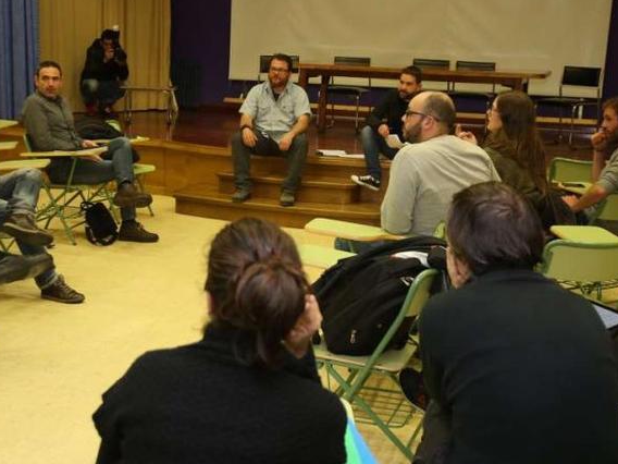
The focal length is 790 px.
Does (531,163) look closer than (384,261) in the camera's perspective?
No

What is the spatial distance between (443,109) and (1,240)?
2.75 metres

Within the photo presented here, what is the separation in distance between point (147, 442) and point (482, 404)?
2.02ft

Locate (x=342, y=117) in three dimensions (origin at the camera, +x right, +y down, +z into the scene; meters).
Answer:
(0.43, -1.51, 10.49)

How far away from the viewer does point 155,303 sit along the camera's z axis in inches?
161

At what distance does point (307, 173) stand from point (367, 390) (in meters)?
3.50

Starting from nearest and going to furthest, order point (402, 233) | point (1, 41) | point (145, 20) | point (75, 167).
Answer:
1. point (402, 233)
2. point (75, 167)
3. point (1, 41)
4. point (145, 20)

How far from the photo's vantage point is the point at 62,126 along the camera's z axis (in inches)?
209

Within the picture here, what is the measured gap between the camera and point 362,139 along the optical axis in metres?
6.20

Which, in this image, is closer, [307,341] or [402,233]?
[307,341]

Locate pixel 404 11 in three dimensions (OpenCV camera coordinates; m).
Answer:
(1.23, -2.85, 10.39)

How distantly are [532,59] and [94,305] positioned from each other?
775 cm

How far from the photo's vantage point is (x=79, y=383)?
10.0 ft

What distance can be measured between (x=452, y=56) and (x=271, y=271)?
9.57 metres

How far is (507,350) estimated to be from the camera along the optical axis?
1.45m

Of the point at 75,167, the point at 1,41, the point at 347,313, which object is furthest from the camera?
the point at 1,41

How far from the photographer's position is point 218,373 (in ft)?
4.07

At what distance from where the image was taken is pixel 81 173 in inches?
211

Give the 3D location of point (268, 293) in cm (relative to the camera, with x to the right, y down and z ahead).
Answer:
(-6, 10, 125)

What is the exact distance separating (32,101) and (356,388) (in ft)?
11.8

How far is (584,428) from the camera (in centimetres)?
141

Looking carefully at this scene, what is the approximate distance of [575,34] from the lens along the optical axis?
1005 centimetres

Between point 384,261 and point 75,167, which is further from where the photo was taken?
point 75,167
